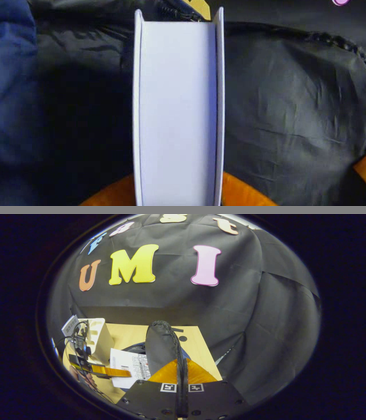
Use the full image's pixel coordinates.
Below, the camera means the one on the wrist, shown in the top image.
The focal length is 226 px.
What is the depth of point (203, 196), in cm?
9.3
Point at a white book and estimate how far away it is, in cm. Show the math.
Location: (179, 104)
Edge pixels: (133, 148), (224, 148)
Size in pixels = 224 − 133 = 91 px
Actual size ≈ 4.1 cm
Depth = focal length × actual size ÷ size in pixels = 226 × 4.1 ÷ 91 = 10.2 cm
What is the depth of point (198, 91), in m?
0.101
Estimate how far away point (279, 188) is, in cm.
16.7
